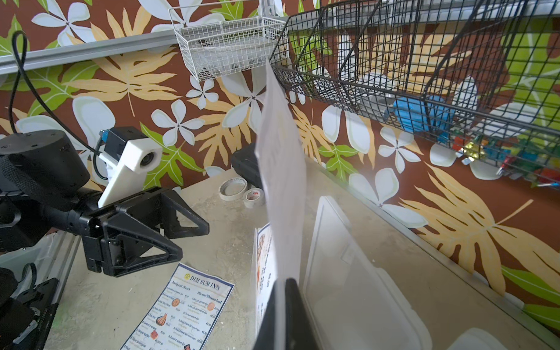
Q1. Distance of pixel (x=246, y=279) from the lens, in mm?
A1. Estimated at 427 millimeters.

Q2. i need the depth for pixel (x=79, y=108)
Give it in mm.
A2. Around 536 millimeters.

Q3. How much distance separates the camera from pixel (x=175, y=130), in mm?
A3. Somewhere near 674 millimeters.

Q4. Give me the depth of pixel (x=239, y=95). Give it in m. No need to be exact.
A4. Roughly 0.73 meters.

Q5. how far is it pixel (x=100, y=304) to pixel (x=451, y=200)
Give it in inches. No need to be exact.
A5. They're about 28 inches apart.

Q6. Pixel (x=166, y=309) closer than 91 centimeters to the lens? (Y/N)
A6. Y

